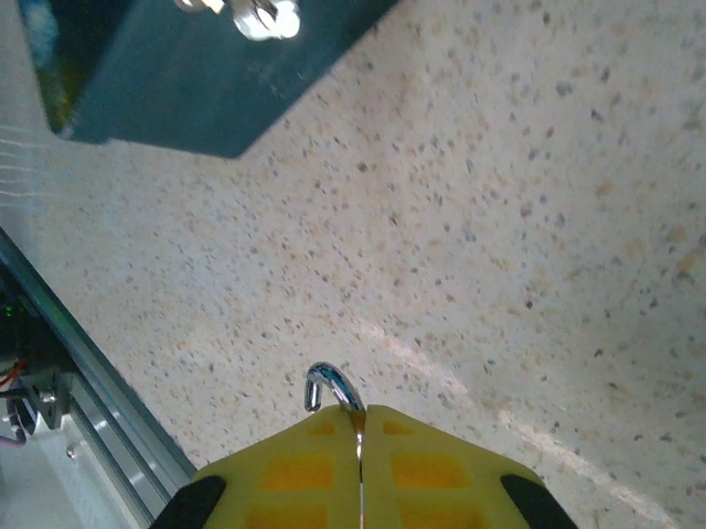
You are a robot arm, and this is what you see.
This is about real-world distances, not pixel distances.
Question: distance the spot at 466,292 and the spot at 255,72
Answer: Approximately 4.2 in.

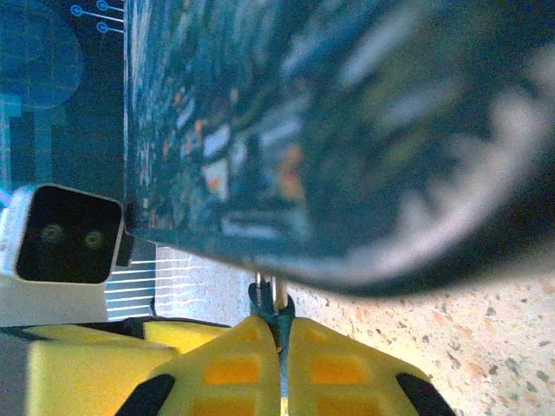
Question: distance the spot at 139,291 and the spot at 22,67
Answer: Approximately 17.5 in.

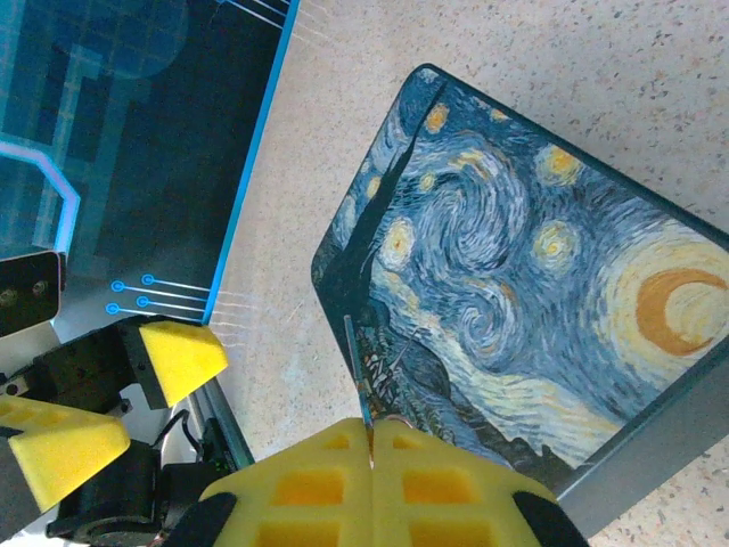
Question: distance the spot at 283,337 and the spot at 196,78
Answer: Approximately 17.3 in.

